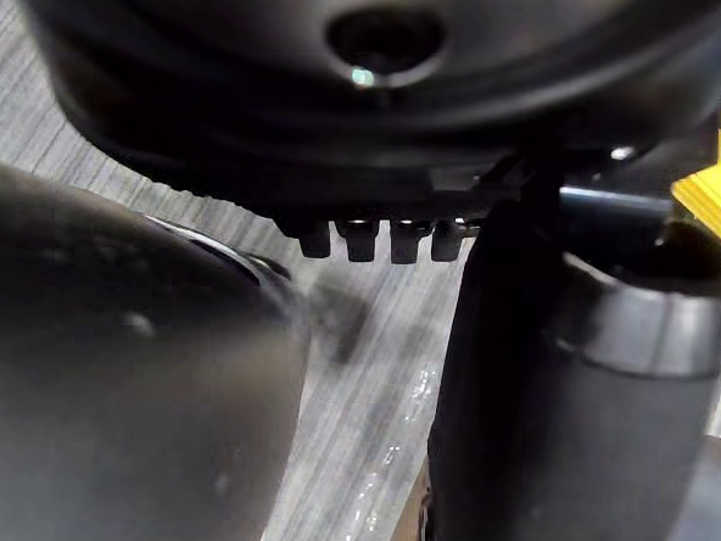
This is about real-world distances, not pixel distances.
straight-line distance the spot at [234, 7] to the spot at [375, 508]: 705 millimetres
estimated depth of the spot at [227, 339]: 67 millimetres
the spot at [375, 508]/the spot at [234, 7] closer to camera: the spot at [234, 7]
the spot at [432, 288] range from camera: 609 millimetres
distant one of the spot at [581, 419], the spot at [375, 447]: the spot at [375, 447]
the spot at [375, 447] / the spot at [432, 288] distance: 283 millimetres
the spot at [542, 368] depth estimate: 43 millimetres
